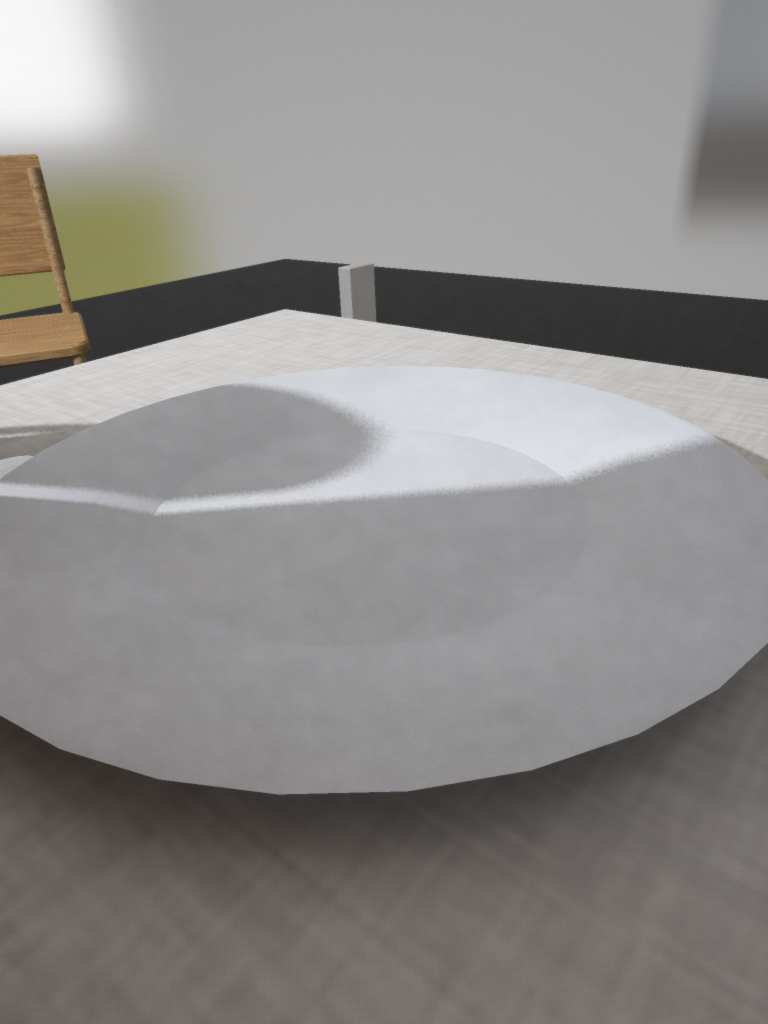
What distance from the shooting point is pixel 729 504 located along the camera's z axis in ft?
0.672

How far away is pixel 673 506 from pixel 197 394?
20.6 cm

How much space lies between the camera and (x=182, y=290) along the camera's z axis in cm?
472.9

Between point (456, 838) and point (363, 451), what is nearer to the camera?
point (456, 838)

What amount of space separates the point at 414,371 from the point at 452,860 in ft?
0.802

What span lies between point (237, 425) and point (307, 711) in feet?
0.582

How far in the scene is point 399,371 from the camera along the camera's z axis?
331mm

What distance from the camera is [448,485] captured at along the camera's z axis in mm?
246

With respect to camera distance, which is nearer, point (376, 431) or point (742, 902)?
point (742, 902)

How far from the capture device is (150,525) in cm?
22.8

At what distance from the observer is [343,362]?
40.3cm

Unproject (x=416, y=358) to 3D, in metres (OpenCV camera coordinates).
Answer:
(0.019, -0.090, 0.405)

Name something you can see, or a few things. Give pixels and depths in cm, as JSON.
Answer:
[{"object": "plate", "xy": [374, 579], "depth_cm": 19.5}]

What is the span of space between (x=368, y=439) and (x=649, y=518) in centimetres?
12.1

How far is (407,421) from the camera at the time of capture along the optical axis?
29.9 cm

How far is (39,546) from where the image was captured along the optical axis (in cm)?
20.3

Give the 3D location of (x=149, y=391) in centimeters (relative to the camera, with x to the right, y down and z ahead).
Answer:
(-12.5, -6.4, 37.0)

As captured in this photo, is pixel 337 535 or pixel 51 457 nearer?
pixel 337 535
